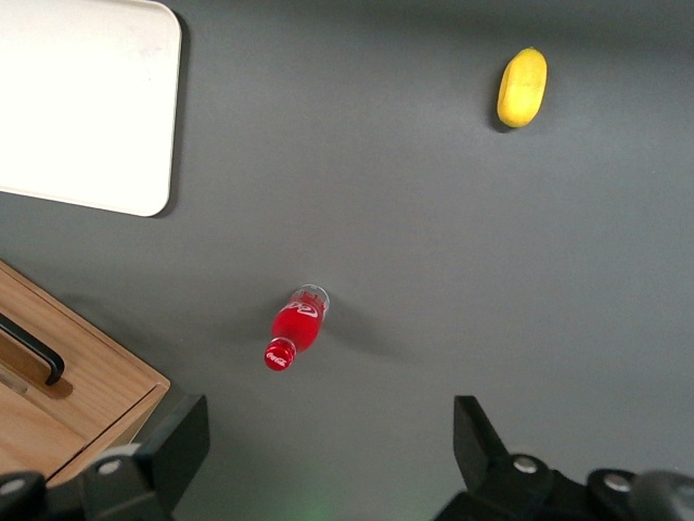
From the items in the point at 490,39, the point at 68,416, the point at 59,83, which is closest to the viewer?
the point at 68,416

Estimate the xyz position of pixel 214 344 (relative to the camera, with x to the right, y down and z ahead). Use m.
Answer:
(-0.203, 0.123, 0.614)

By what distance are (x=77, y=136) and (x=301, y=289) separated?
368 mm

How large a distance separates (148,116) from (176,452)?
1.788ft

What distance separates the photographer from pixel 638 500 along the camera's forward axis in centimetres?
8.4

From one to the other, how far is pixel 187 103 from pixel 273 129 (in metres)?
0.120

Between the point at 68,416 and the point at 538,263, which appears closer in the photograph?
the point at 68,416

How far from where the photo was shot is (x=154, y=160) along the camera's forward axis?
562 millimetres

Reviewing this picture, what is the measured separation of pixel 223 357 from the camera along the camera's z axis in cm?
61.7

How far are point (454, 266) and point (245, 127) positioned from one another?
1.105ft

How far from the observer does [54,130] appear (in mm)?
561

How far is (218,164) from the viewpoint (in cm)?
56.1

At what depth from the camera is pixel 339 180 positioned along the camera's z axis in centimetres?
55.8

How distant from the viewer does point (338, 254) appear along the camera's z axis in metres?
0.577

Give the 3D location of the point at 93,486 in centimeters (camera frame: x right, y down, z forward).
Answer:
(-5.8, 5.1, 9.3)

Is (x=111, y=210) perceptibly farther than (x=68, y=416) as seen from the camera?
Yes

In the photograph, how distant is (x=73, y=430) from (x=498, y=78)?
2.128 feet

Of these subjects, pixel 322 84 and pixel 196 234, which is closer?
pixel 322 84

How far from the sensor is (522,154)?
540mm

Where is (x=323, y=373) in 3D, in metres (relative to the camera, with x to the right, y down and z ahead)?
(-0.042, 0.166, 0.614)

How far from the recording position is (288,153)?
1.818 feet

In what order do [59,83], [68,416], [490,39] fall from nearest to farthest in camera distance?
[68,416], [490,39], [59,83]

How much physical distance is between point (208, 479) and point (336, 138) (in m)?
0.561
